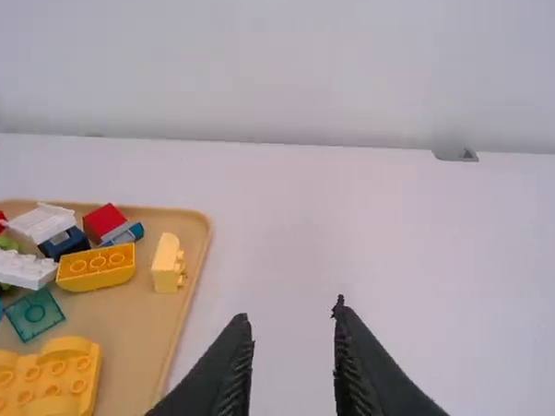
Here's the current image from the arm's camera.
- The gripper needs to line up with the orange block near (99,268); what side-to-side move does that take? Answer in inches. A rough figure will do.
- 7 inches left
- What's the fingertip-to-target distance if the target is the little pale-yellow block near (165,263)? Answer in inches. A rough figure will do.
- 10 inches
- how far forward along the gripper's axis is the orange block near (99,268) relative to the finger tips
Answer in inches. A rough figure will do.
- 8 inches
